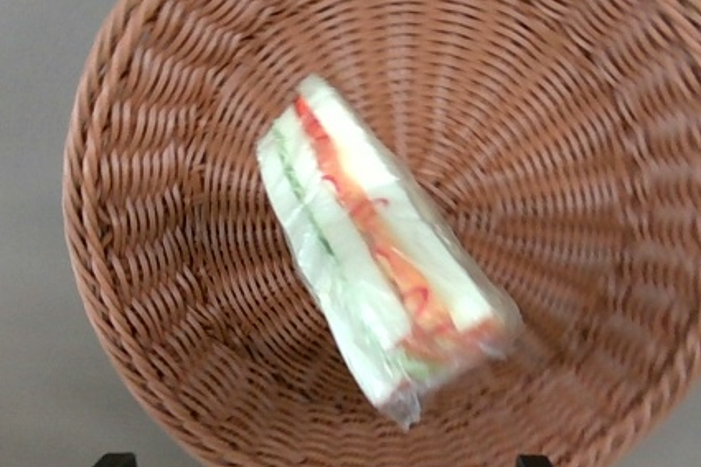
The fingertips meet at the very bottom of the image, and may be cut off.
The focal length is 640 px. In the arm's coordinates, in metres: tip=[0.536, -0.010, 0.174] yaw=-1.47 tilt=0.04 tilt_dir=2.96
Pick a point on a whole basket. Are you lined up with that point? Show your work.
Whole basket: at (523, 45)
Spot straight below the gripper: (357, 289)
Gap right in the image ~ 0.079 m
Gap up in the image ~ 0.121 m
Image right, in the arm's axes = (cos(yaw), sin(yaw)) = (cos(-1.47), sin(-1.47)) = (0.101, -0.995)
Image up, in the arm's axes = (-sin(yaw), cos(yaw)) = (0.995, 0.101)
Move = gap right * image right + gap up * image up = 0.079 * (0.101, -0.995) + 0.121 * (0.995, 0.101) = (0.128, -0.066) m
Goal = tip + move = (0.536, -0.010) + (0.128, -0.066) = (0.664, -0.076) m
Distance to move = sqrt(0.128**2 + (-0.066)**2) = 0.144 m
Lined up (within 0.02 m)? 0.144 >= 0.02, so no
